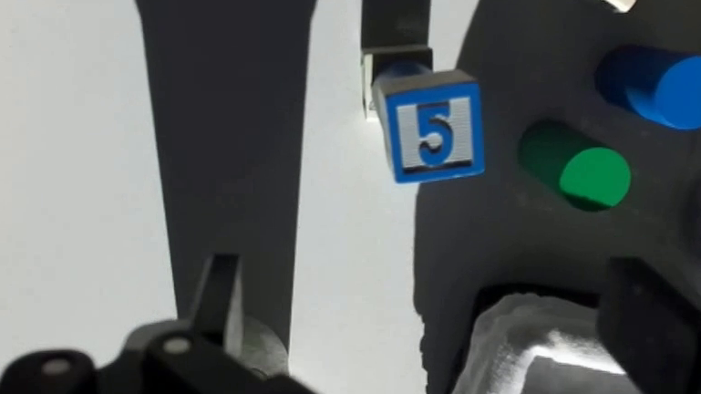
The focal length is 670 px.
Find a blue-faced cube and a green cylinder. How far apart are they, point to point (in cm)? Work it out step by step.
Blue-faced cube: pixel (428, 104), depth ≈ 20.5 cm
Green cylinder: pixel (566, 159), depth ≈ 27.7 cm
Gap across the image ≈ 7.2 cm
Depth gap = 27.7 - 20.5 = 7.2 cm
Total distance = √(gap across the image² + depth gap²) = √(7.2² + 7.2²) = 10.2 cm
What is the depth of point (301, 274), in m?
0.359
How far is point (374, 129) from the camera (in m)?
0.332
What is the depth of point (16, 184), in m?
0.349
